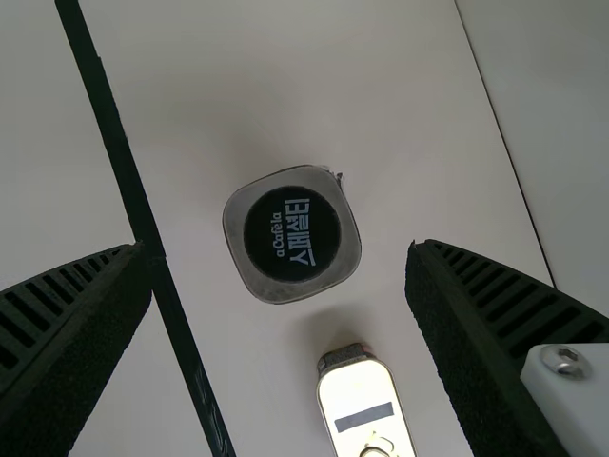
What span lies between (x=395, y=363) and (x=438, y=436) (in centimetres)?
7.2

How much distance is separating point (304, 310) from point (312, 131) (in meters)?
0.149

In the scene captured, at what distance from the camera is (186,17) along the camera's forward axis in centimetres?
31.3

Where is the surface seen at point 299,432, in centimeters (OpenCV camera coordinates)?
(-0.5, 16.9, 30.8)

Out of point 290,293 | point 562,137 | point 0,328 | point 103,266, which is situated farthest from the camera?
point 562,137

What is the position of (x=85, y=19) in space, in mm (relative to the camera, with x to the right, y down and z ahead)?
(-185, -175, 310)

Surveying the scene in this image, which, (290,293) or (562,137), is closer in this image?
(290,293)

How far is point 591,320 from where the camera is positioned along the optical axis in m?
0.072

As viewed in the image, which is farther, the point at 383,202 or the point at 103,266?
the point at 383,202

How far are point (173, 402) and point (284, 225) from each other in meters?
0.236

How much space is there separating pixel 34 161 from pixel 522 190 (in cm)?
41.3

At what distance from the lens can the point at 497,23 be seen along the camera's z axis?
286 mm

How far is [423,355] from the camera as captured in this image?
31.3 cm

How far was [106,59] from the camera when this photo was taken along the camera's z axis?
0.310 meters

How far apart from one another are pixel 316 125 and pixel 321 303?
14.9 cm

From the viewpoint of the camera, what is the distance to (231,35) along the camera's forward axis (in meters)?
0.313

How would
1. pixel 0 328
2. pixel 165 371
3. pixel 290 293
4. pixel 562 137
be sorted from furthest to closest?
pixel 165 371 > pixel 562 137 > pixel 290 293 > pixel 0 328

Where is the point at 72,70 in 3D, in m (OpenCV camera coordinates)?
(-0.194, -0.131, 0.309)

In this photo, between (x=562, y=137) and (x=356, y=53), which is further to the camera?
(x=356, y=53)

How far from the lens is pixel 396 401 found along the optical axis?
0.265 meters

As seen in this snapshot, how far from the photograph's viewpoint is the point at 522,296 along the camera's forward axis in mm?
82

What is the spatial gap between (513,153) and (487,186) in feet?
0.116

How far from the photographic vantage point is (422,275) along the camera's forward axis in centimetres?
10.1
